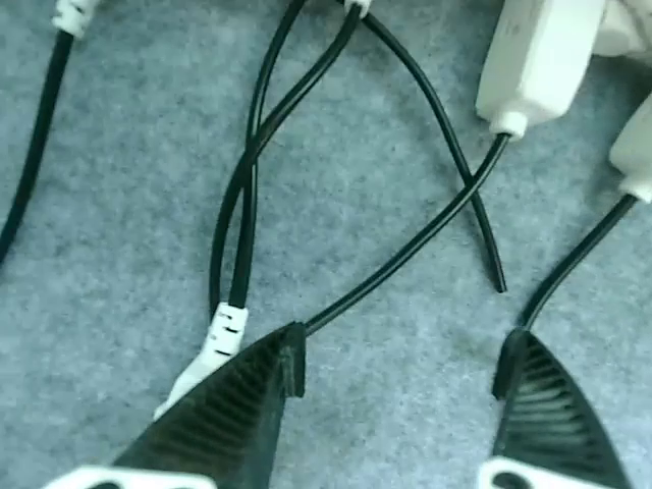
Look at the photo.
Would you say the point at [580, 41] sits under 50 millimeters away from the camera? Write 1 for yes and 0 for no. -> 0
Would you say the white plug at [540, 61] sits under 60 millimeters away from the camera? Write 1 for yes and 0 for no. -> 0
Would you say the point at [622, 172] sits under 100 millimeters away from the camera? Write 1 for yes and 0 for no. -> 0
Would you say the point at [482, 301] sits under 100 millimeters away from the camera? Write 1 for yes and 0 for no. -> 0
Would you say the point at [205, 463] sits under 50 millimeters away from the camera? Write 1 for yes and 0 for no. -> 0
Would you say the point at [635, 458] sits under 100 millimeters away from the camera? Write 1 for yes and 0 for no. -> 0
